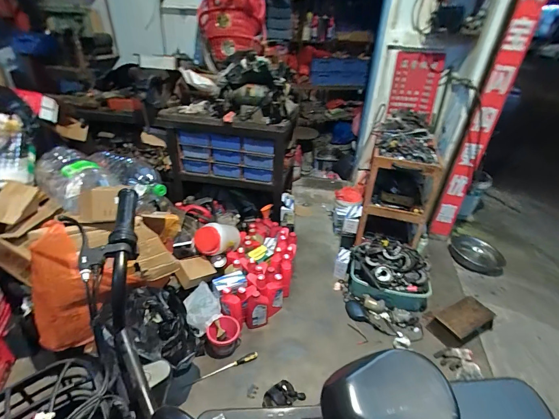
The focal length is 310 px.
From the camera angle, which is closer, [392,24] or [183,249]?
[183,249]

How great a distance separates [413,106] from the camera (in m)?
2.238

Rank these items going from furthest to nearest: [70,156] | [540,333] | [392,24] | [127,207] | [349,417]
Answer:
[392,24]
[540,333]
[70,156]
[349,417]
[127,207]

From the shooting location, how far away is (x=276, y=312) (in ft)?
5.699

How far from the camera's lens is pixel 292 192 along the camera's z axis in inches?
107.84

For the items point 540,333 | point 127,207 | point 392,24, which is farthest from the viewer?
point 392,24

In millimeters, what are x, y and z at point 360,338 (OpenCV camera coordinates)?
(435, 690, 1645)

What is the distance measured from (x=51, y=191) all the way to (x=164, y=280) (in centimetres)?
70.9

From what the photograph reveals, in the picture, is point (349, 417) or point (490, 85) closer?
point (349, 417)

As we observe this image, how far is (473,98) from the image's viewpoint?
77.02 inches

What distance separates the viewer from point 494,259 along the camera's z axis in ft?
7.435

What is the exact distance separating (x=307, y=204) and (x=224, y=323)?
143.8 centimetres

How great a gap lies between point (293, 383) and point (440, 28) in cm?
229.4

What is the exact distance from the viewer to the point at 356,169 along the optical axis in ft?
8.563

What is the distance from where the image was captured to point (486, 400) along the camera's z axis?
2.649 ft

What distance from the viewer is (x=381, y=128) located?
228.5cm

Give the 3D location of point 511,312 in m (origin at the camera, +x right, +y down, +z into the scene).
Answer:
(1.507, 0.673, 1.999)

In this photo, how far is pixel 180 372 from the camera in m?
1.170

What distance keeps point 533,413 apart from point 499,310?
1392 millimetres

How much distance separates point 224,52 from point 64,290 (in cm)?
151.8

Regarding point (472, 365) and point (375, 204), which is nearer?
point (472, 365)

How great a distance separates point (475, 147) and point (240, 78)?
1590mm

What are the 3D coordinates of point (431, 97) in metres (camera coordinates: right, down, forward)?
(1.056, -0.778, 2.143)
